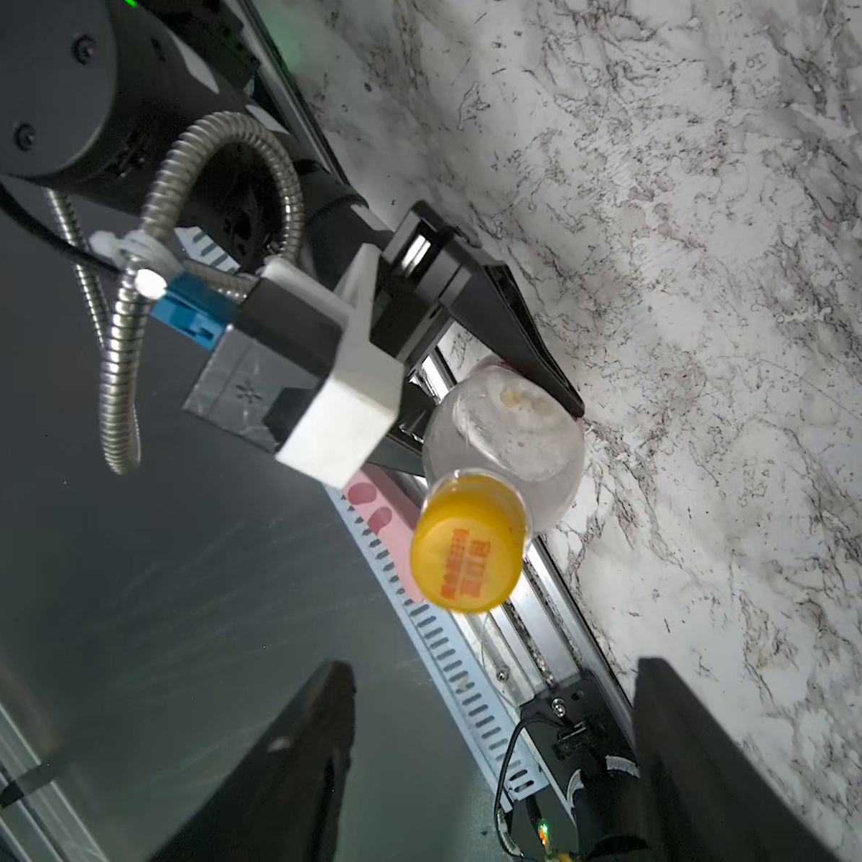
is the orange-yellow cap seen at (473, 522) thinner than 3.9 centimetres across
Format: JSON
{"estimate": true}
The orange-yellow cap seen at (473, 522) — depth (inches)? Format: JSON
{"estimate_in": 4.5}
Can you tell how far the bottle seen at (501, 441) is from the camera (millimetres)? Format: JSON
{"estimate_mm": 174}
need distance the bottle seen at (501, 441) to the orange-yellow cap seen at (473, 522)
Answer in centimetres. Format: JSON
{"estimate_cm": 6.2}
